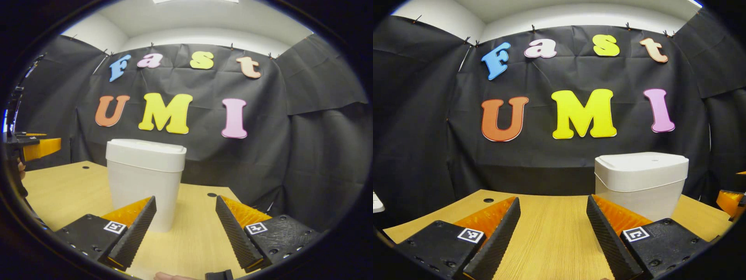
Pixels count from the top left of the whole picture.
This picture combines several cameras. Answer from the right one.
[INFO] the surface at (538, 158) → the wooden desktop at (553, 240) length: 16.9 in
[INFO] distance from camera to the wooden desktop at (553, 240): 12.9 in
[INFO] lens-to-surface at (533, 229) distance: 15.0 in
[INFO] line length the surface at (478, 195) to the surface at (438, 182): 11.8 in
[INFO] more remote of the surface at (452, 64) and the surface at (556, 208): The surface at (452, 64)
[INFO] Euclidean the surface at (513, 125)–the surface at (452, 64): 27.5 in
